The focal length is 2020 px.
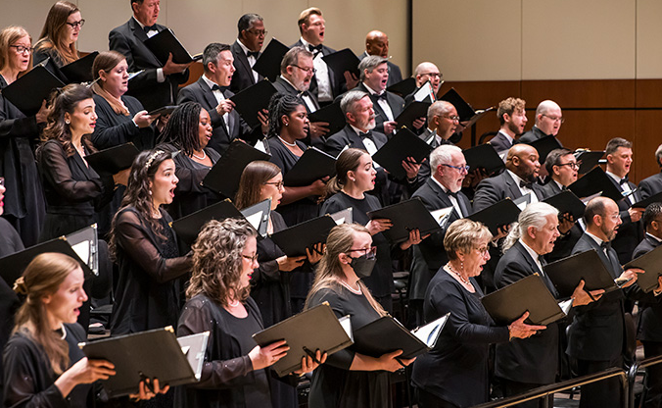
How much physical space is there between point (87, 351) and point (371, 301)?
8.31ft

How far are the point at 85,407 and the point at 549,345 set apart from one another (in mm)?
3927

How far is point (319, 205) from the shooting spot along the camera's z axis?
10.3 m

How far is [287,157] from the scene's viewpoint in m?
10.4

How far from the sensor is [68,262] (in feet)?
17.4

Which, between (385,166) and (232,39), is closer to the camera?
(385,166)

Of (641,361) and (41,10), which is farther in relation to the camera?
(41,10)

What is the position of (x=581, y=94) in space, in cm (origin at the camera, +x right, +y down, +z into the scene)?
(253, -111, 2049)

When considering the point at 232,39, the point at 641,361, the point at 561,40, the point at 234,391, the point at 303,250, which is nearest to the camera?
the point at 234,391

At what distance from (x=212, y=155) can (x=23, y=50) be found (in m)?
1.15

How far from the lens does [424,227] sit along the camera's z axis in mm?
9223

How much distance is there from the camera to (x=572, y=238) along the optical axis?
12.0m

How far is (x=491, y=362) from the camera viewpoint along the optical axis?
1048 cm

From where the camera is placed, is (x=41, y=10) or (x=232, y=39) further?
(x=232, y=39)

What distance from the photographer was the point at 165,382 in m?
5.40

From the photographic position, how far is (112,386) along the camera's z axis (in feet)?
17.4

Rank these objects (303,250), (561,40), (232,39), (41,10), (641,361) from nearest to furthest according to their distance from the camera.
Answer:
(303,250)
(641,361)
(41,10)
(232,39)
(561,40)

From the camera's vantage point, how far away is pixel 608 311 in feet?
33.2

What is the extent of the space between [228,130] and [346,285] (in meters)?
3.74

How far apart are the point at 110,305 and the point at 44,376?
414cm

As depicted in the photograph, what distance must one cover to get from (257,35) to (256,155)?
4.80m

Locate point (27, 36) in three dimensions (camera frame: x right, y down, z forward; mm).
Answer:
(-1324, -729, 8815)

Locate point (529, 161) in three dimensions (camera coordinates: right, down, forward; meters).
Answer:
(1.19, -0.26, 12.18)
